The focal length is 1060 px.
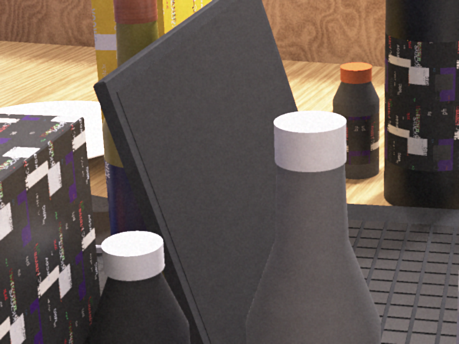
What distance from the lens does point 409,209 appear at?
3.028 ft

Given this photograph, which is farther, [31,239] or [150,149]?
[150,149]

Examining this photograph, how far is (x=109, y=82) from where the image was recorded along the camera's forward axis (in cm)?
58.7

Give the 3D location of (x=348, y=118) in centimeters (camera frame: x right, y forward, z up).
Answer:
(11.3, 101.4, 5.1)

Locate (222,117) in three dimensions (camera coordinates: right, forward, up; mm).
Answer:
(-5, 743, 38)

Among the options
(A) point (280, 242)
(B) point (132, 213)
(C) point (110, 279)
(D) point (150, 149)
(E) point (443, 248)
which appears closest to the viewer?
(A) point (280, 242)

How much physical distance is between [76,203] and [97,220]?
1.390 feet

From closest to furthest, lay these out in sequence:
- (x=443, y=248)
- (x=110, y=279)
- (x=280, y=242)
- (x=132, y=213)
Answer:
(x=280, y=242) < (x=110, y=279) < (x=132, y=213) < (x=443, y=248)

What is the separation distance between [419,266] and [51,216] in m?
0.40

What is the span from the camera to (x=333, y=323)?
1.463 ft

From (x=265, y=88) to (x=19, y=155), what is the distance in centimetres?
40.8

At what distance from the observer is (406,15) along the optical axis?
35.25 inches

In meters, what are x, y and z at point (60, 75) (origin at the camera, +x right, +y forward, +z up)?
(-0.232, 1.461, 0.133)

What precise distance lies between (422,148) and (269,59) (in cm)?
16.0

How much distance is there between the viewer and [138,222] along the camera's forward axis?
2.482 feet

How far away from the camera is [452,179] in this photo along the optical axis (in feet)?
3.06

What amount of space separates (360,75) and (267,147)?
219mm

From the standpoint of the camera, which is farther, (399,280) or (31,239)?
(399,280)

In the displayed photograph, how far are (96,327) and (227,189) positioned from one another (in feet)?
0.71

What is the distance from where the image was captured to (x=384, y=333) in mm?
716

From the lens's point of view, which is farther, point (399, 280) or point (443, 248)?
point (443, 248)

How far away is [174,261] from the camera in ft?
2.01

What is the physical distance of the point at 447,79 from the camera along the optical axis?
0.90 meters
